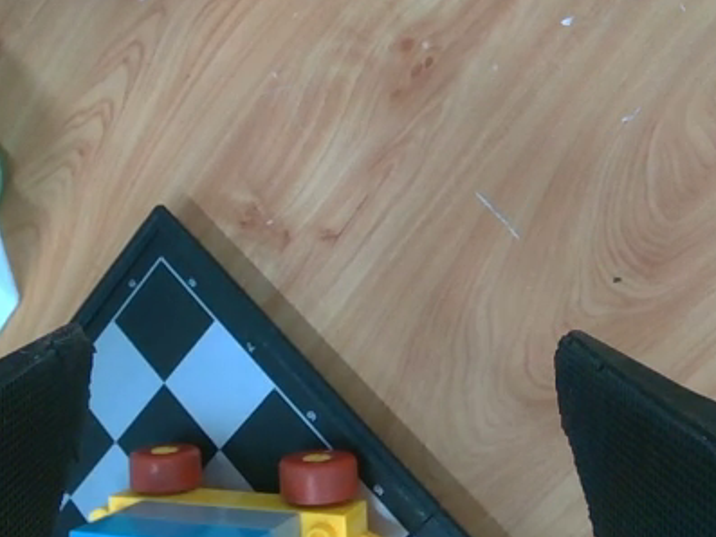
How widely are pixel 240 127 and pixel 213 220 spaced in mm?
41

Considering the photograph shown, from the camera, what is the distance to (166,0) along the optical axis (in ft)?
1.09

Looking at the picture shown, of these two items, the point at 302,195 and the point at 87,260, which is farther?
the point at 87,260

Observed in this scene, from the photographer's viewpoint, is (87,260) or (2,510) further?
(87,260)

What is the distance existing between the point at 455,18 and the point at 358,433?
0.15m

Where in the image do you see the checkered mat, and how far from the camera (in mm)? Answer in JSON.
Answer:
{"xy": [222, 381], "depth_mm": 300}

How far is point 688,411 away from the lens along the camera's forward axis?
0.337 ft

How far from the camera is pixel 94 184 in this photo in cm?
34.7

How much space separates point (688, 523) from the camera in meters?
0.10

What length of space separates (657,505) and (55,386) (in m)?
0.09

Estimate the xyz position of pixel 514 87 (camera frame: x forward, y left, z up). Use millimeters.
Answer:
(277, -55, 64)

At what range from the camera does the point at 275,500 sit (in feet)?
0.89

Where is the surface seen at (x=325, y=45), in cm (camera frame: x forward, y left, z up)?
(30.4, 1.3, 8.8)

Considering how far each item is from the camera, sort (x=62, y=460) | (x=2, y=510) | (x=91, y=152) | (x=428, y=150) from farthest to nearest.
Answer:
1. (x=91, y=152)
2. (x=428, y=150)
3. (x=62, y=460)
4. (x=2, y=510)

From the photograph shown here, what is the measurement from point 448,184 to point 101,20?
0.18 metres

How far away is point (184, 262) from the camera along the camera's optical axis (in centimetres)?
30.5

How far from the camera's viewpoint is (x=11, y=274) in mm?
343

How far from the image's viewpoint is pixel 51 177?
1.170 feet
